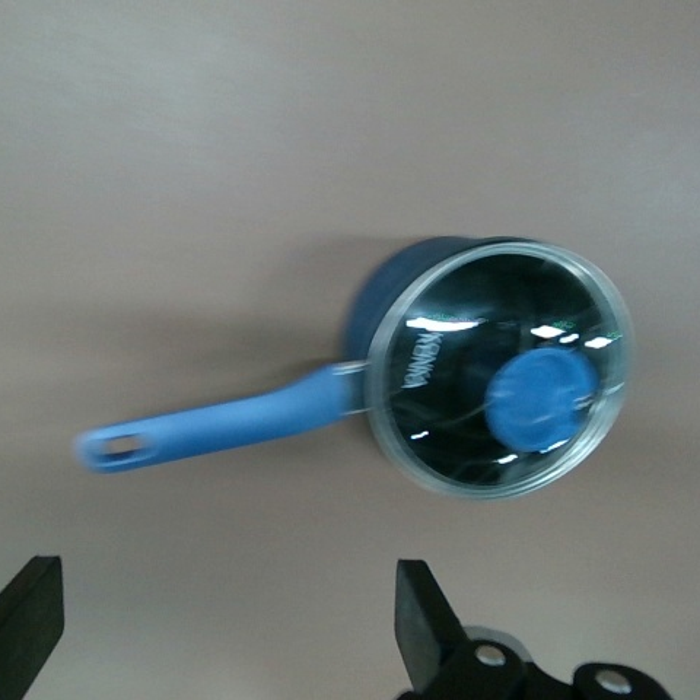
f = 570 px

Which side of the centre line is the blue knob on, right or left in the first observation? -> right
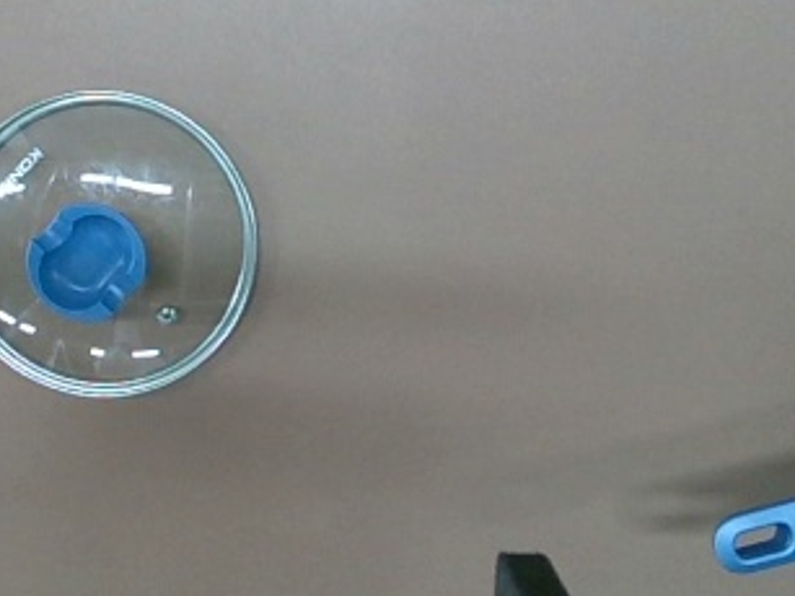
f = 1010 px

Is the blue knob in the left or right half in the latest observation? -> left
